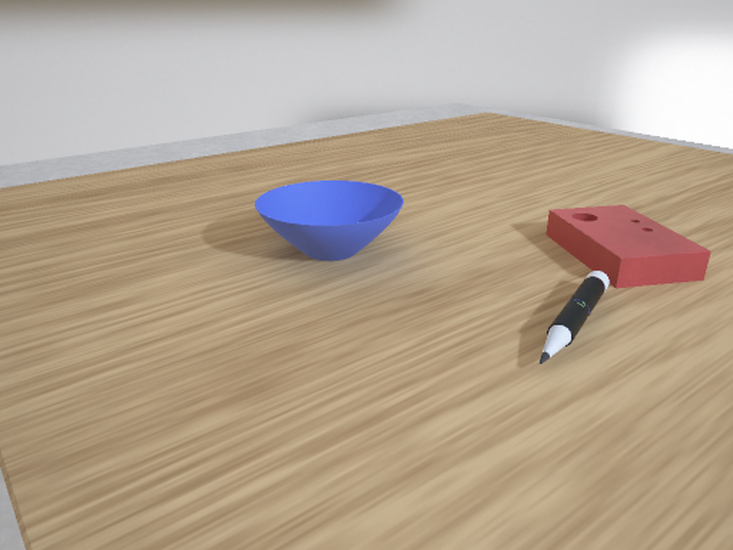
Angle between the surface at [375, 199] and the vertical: 36 degrees
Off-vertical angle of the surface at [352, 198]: 38 degrees
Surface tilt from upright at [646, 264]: 2 degrees
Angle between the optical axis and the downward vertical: 65 degrees
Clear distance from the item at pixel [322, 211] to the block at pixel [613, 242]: 130 mm
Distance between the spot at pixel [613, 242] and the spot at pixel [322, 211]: 231 mm
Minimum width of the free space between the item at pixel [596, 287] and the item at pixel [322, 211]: 137 mm
